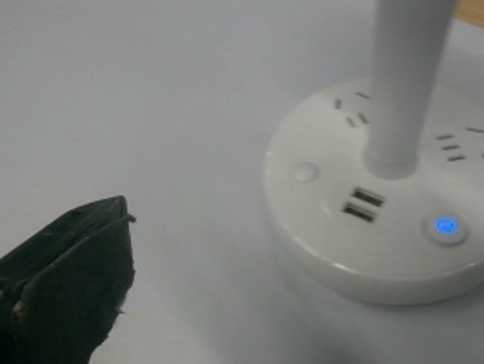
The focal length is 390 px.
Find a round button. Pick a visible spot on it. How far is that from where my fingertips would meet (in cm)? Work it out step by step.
Where the fingertips would meet: at (311, 212), depth ≈ 11.2 cm
Round button: at (447, 230), depth ≈ 15.1 cm
Ahead = object depth - fingertip depth = 15.1 - 11.2 = 3.9 cm
Right of the fingertips ≈ 5.6 cm
Down from the fingertips ≈ 0.9 cm
Straight-line distance = √(ahead² + right² + down²) = √(3.9² + 5.6² + 0.9²) = 6.9 cm
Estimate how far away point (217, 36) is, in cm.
29.5
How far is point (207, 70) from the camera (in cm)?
27.3
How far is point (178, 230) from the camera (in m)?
0.202
